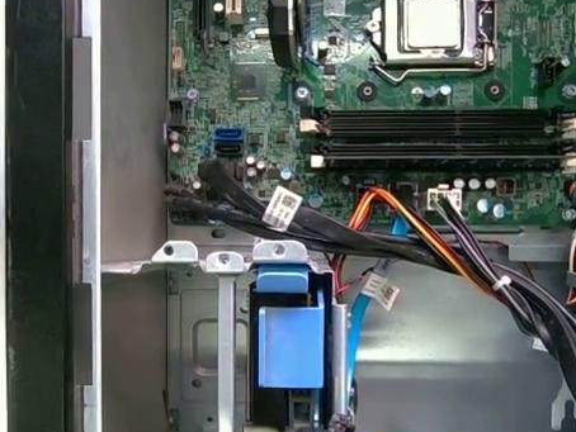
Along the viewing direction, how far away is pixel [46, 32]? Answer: Estimated at 15.2 centimetres.
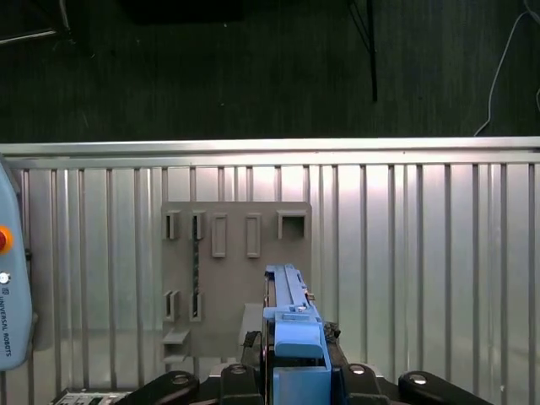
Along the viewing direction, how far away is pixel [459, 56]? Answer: Estimated at 129.0 centimetres.
